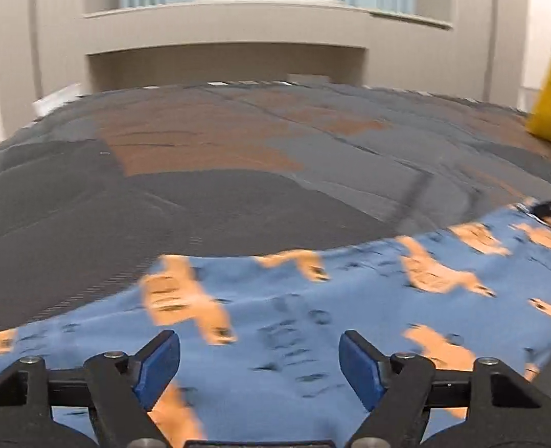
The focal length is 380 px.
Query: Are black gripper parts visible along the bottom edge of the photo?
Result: Yes, they are.
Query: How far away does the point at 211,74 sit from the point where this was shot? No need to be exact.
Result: 2025 millimeters from the camera.
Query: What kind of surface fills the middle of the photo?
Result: A dark grey, cloth-like surface
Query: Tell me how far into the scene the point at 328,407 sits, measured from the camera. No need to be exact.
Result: Somewhere near 172 millimeters.
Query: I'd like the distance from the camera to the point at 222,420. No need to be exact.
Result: 161 millimeters.
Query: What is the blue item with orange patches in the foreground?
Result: It is a piece of patterned fabric.
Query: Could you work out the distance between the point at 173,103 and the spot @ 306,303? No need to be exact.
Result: The distance is about 835 millimeters.
